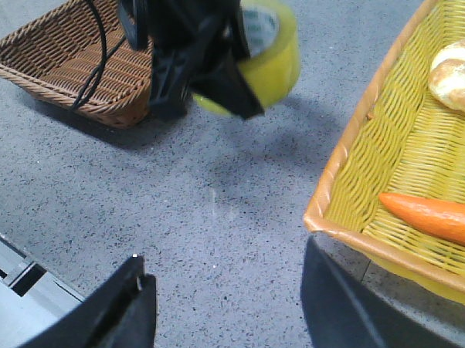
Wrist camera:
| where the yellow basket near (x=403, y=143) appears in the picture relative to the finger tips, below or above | Above |
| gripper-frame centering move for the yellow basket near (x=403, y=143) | Right by 17.8 centimeters, then down by 3.2 centimeters |
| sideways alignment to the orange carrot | Right by 16.7 centimeters |
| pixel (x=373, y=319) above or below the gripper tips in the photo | Below |
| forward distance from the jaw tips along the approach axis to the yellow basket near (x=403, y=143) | 27.1 centimeters |
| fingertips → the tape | 23.6 centimeters |
